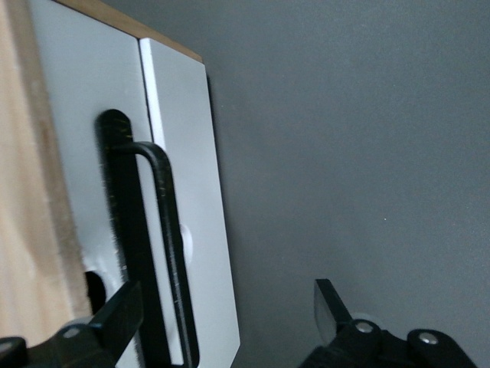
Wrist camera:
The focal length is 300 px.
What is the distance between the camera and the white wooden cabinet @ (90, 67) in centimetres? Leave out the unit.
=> 16.9
